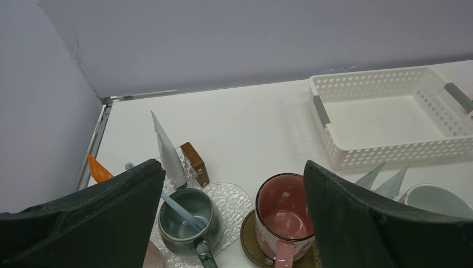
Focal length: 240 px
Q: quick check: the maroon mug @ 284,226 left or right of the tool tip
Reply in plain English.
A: In this image, the maroon mug @ 284,226 sits on the gripper's right.
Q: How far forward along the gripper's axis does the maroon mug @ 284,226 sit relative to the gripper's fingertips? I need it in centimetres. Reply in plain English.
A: The forward offset of the maroon mug @ 284,226 from the gripper's fingertips along the gripper's pointing direction is 4.7cm.
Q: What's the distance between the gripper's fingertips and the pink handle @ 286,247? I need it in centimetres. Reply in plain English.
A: The pink handle @ 286,247 sits 17.1cm from the gripper's fingertips.
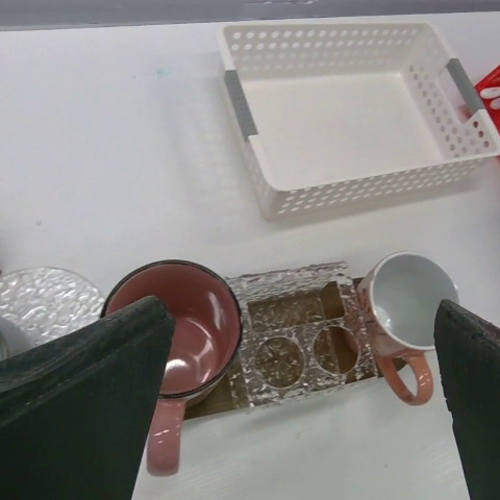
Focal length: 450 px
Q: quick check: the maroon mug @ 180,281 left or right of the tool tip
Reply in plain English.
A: In this image, the maroon mug @ 180,281 sits on the gripper's left.
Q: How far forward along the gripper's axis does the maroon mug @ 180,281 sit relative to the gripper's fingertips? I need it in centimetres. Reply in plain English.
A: The forward offset of the maroon mug @ 180,281 from the gripper's fingertips along the gripper's pointing direction is 10.1cm.
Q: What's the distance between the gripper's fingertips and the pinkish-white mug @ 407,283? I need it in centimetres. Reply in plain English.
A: The pinkish-white mug @ 407,283 sits 25.8cm from the gripper's fingertips.
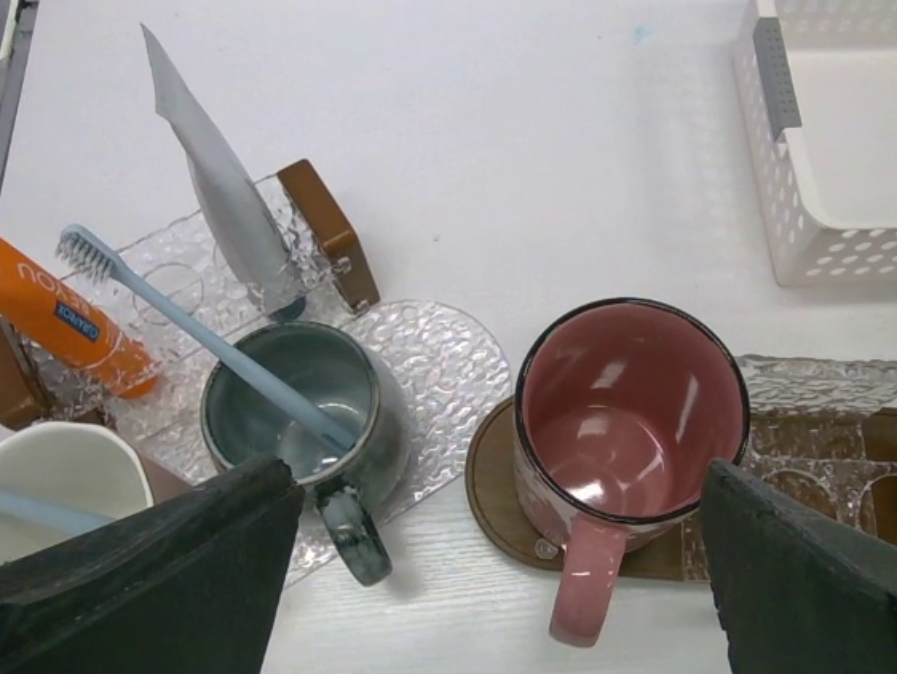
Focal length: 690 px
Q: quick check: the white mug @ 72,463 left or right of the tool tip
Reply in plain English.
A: In this image, the white mug @ 72,463 sits on the gripper's left.
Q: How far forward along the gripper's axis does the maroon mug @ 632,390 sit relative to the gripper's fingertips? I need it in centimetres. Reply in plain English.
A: The forward offset of the maroon mug @ 632,390 from the gripper's fingertips along the gripper's pointing direction is 12.7cm.
